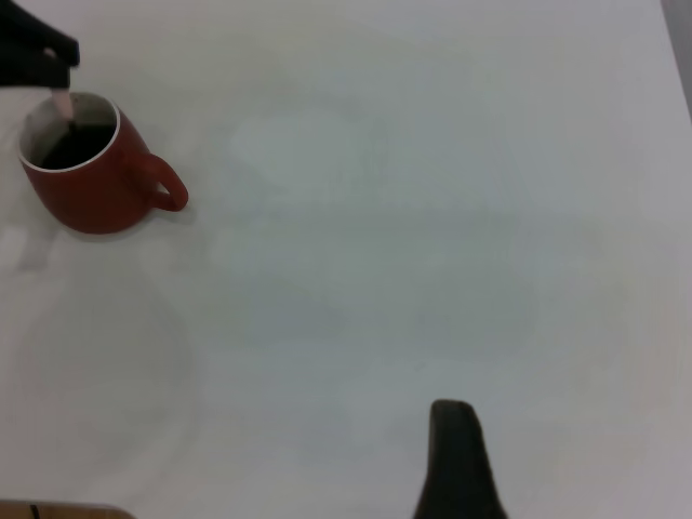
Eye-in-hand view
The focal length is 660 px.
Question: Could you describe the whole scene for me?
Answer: A red mug with a handle sits near the upper left of a mostly empty, pale, slightly shiny surface. Black gripper-like parts reach in from the upper left and the bottom edge. A bit of something brown shows in the bottom left corner.

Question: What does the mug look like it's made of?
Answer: It looks like glazed ceramic.

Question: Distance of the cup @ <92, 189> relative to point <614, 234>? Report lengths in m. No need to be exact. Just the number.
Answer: 0.43

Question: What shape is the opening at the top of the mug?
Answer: The opening is round, though it looks oval from this angle.

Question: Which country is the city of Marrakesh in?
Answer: Marrakesh is in Morocco.

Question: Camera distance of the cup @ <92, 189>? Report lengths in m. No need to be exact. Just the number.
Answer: 0.52

